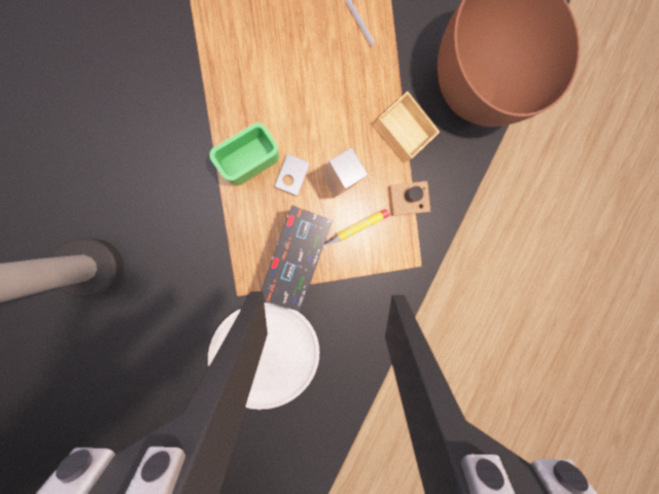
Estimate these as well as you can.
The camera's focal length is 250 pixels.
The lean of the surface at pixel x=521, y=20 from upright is 21 deg.
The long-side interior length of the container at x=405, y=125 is 85 millimeters.
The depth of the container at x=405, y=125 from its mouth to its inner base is 27 millimeters.
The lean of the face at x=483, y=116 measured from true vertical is 8 deg.
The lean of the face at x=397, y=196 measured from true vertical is 89 deg.
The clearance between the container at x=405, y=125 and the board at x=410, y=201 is 40 millimeters.
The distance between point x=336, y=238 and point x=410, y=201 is 151 millimeters.
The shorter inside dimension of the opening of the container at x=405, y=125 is 67 millimeters.
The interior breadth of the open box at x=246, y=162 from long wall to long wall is 43 millimeters.
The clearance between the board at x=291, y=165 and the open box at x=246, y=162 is 11 millimeters.
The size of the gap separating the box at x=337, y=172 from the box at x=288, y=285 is 47 millimeters.
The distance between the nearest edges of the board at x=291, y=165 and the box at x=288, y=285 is 26 millimeters.
